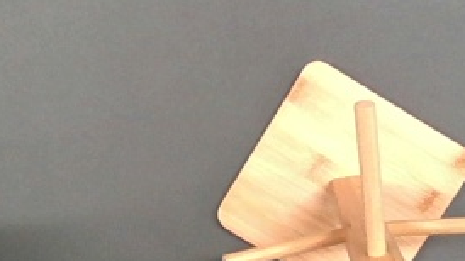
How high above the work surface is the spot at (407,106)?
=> around 0.0 in
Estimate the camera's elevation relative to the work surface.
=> around 21.9 in
